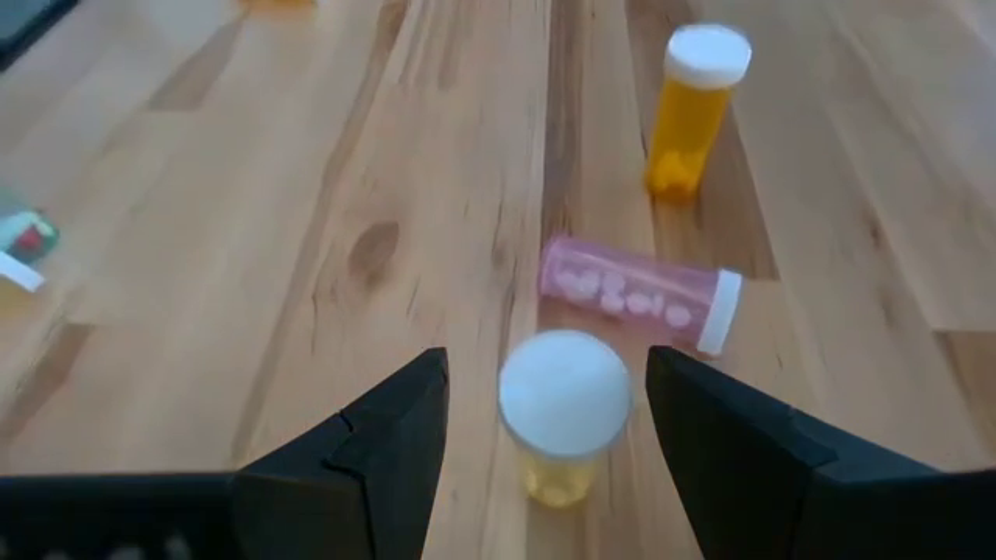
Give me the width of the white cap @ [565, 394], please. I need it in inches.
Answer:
1.0 inches
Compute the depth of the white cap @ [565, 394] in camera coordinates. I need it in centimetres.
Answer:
10.0 centimetres
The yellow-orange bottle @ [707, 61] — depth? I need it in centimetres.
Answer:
15.7 centimetres
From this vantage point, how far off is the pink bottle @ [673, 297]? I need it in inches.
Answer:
6.8 inches
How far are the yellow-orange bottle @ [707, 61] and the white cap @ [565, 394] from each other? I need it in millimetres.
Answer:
119 millimetres
